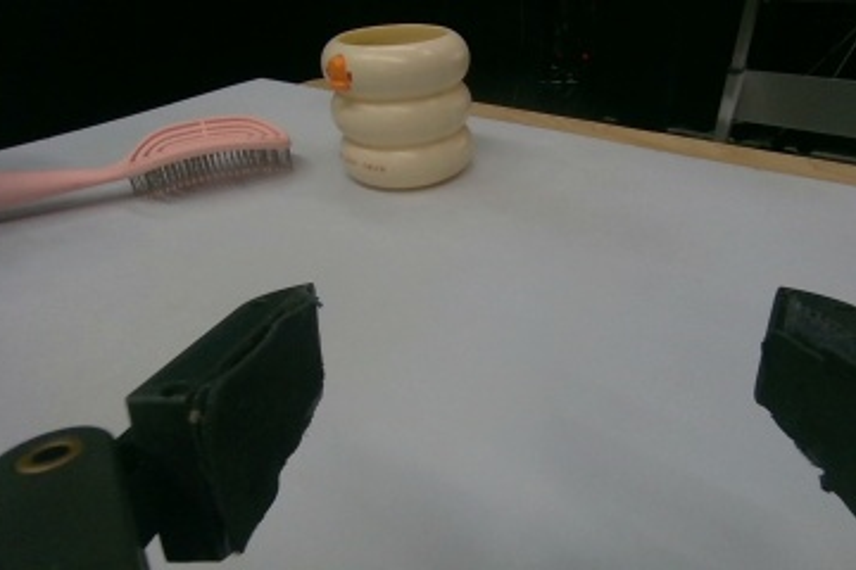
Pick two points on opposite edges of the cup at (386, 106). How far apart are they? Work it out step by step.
Real size ≈ 9.6 cm
Opposite edges: (332, 108), (470, 105)
Size in pixels = √((470 - 332)² + (108 - 105)²) = 138 px
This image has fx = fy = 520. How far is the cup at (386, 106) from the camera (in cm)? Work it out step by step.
Distance = focal length × real size / size in pixels = 520 × 9.6 / 138 = 36.2 cm
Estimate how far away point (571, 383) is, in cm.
22.2
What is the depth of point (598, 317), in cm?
25.6
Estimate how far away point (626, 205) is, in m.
0.352
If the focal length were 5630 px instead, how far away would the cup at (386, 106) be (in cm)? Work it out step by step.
Distance = focal length × real size / size in pixels = 5630 × 9.6 / 138 = 391.7 cm
